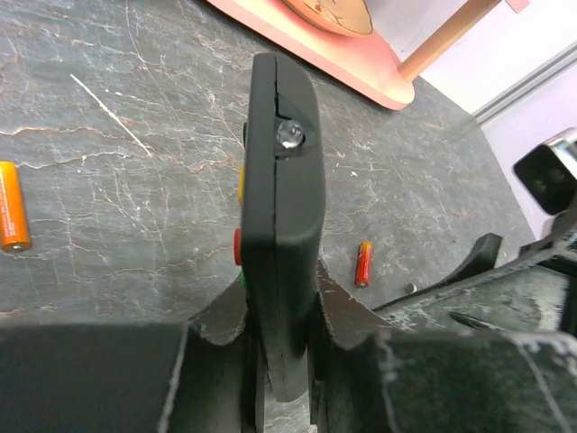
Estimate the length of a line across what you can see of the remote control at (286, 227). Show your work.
Physical span ≈ 1.3 cm
Endpoints: (240, 225), (322, 229)
Span in the image = sqrt((322 - 240)^2 + (229 - 225)^2) = 82 px
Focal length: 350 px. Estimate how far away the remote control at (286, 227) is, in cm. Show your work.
Distance = focal length * physical span / span in the image = 350 * 1.3 / 82 = 5.5 cm
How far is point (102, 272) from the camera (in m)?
0.177
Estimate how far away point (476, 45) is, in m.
0.677
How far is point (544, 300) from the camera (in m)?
0.140
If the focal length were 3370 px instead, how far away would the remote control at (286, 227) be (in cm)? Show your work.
Distance = focal length * physical span / span in the image = 3370 * 1.3 / 82 = 53.4 cm
